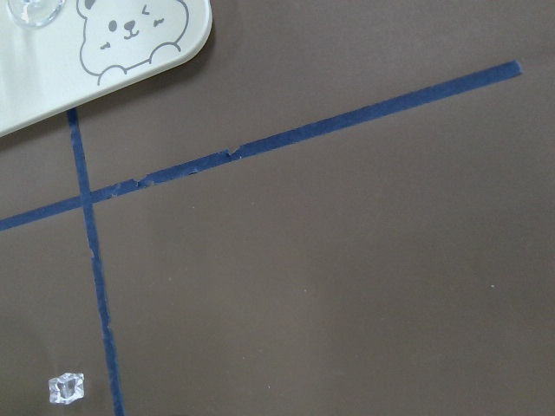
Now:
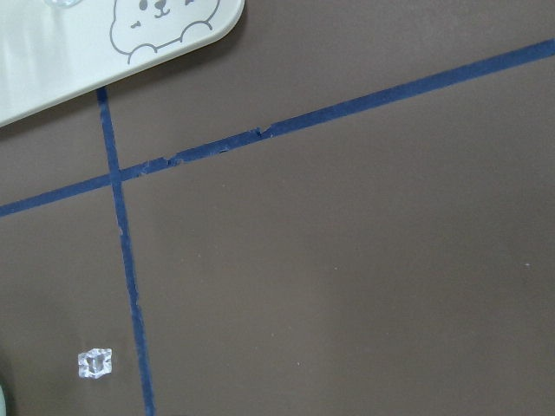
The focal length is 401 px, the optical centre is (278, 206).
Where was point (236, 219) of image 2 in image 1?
[206, 241]
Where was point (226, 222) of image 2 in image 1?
[196, 244]
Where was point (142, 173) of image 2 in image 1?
[113, 195]
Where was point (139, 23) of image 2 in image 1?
[108, 45]
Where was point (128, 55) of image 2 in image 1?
[98, 76]
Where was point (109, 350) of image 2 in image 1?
[81, 375]
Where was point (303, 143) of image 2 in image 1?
[272, 165]
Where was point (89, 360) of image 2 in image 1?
[60, 385]
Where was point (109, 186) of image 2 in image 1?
[80, 208]
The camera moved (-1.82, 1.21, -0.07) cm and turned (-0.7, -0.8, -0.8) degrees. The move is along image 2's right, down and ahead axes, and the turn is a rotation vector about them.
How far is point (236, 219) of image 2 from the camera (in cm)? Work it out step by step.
Match in image 1: (206, 241)
Lens distortion: small
Corrected for the turn = (206, 241) rotated by (0.7, 0.8, 0.8) degrees = (211, 235)
Parallax in x = 211 − 236 = -25 px
Pixels from centre = 211 − 278 = -67 px
Depth = (focal length × move right − pixels from centre × move ahead) / parallax = (401 × (-1.82) − (-67) × (-0.07)) / (-25) = (-729.82 − 4.69) / (-25) = -734.51 / (-25) = 29.4 cm
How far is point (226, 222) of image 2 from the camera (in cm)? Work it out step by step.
Match in image 1: (196, 244)
Lens distortion: small
Corrected for the turn = (196, 244) rotated by (0.7, 0.8, 0.8) degrees = (201, 238)
Parallax in x = 201 − 226 = -25 px
Pixels from centre = 201 − 278 = -77 px
Depth = (focal length × move right − pixels from centre × move ahead) / parallax = (401 × (-1.82) − (-77) × (-0.07)) / (-25) = (-729.82 − 5.39) / (-25) = -735.21 / (-25) = 29.4 cm
